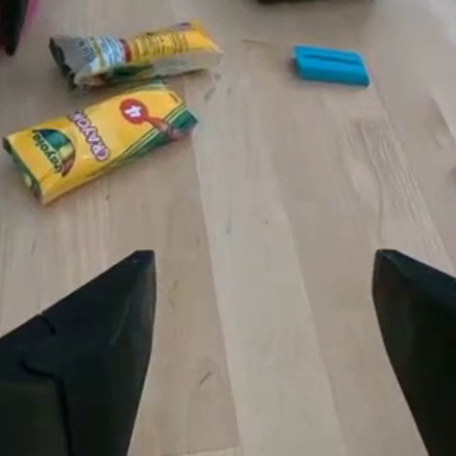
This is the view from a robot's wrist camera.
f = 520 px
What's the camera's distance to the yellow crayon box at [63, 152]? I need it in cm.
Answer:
around 24.2 cm
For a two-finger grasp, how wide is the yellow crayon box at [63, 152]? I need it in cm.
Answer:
around 3.2 cm
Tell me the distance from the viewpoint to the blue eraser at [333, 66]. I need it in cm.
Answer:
around 35.2 cm
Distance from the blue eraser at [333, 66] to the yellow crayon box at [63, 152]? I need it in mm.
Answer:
around 197 mm
